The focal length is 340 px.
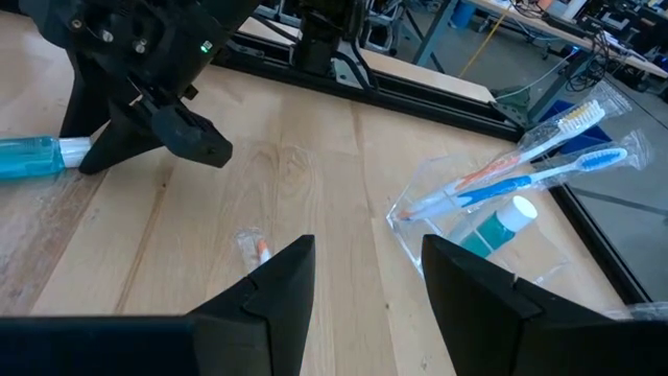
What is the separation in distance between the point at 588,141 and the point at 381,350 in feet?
10.06

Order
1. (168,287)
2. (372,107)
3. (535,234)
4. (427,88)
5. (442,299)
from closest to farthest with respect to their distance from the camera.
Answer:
(442,299), (168,287), (535,234), (372,107), (427,88)

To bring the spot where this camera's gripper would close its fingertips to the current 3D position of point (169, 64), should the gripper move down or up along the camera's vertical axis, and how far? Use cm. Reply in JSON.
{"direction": "up", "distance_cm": 10.7}

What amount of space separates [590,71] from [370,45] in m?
1.81

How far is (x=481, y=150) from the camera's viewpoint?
507 mm

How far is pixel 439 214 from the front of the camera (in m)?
0.33

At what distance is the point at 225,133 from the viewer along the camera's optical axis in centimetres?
35.0

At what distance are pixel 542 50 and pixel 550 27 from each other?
96.76 inches

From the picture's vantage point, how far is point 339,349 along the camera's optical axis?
24.0 cm

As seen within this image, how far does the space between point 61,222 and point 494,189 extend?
1.095 feet

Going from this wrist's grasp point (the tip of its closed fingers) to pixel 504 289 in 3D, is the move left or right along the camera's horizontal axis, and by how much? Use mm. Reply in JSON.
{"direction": "right", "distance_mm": 24}

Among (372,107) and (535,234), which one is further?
(372,107)

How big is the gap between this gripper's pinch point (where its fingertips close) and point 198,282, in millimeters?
175

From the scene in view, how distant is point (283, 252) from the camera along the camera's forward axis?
90mm

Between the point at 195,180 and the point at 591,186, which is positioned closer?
the point at 195,180

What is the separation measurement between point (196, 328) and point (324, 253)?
259 millimetres

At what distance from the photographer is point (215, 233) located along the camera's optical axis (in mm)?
269

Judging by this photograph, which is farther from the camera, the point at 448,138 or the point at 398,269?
the point at 448,138

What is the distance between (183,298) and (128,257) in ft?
0.16

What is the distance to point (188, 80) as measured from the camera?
250mm

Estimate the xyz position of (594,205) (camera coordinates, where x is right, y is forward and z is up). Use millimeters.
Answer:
(1780, 2307, -100)

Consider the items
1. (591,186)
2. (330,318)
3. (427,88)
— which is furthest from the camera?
(591,186)

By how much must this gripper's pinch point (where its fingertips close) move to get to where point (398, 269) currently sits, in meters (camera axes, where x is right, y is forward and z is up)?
(0.046, 0.195, -0.053)

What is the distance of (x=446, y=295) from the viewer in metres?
0.09

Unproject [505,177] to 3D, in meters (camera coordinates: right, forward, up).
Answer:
(0.149, 0.295, 0.012)

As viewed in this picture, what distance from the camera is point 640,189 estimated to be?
272.0 cm

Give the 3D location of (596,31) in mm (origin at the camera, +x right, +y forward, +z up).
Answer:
(1712, 2200, 1041)
